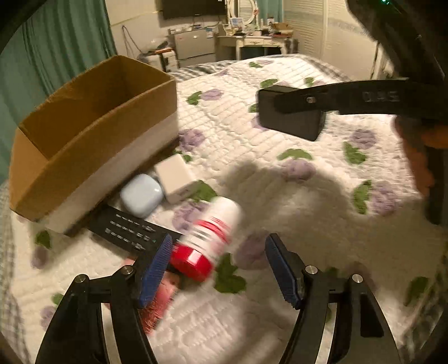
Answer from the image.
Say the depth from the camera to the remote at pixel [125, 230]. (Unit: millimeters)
164 millimeters

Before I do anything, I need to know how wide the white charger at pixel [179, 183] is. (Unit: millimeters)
38 millimeters

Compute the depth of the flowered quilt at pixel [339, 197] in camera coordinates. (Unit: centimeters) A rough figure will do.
17 centimeters

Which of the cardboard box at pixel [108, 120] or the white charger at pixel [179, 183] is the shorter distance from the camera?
the cardboard box

